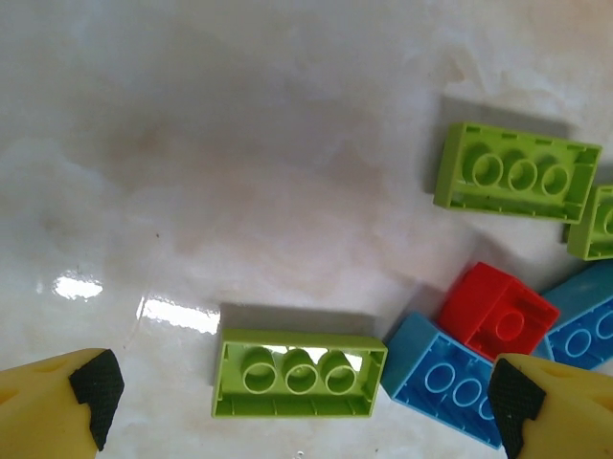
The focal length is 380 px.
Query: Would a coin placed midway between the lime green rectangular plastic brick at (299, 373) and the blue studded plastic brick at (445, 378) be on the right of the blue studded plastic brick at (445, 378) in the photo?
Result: no
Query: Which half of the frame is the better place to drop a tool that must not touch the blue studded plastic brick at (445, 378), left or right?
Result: left
